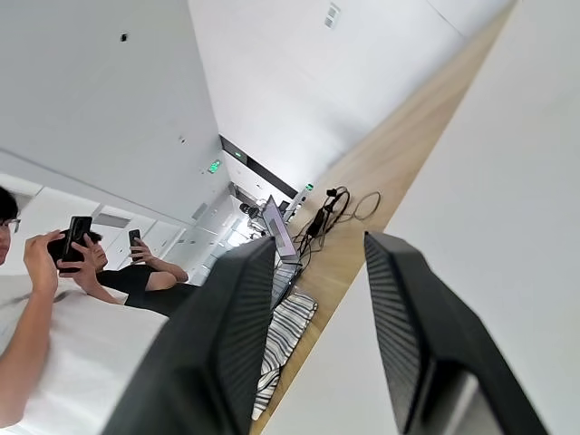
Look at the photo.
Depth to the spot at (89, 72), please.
1.440 metres
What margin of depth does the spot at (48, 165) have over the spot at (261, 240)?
1.481 metres
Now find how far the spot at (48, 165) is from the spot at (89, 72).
0.583 metres
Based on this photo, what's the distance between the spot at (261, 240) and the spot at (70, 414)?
0.778 metres
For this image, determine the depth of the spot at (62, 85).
1.355 metres
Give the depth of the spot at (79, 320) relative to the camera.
0.695 metres
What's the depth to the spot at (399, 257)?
0.074 metres
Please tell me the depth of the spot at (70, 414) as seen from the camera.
0.575 metres
